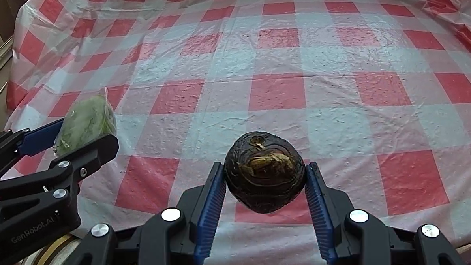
Query: To blur out the part of the red-and-white checked plastic cloth @ (372, 44) for privacy, which half of the image can stay sharp, right or left?
Result: Left
Query: If one sentence says the red-and-white checked plastic cloth @ (372, 44) is not left of centre and another says the red-and-white checked plastic cloth @ (372, 44) is not right of centre, which sentence is correct, the first or the second?
Result: The first
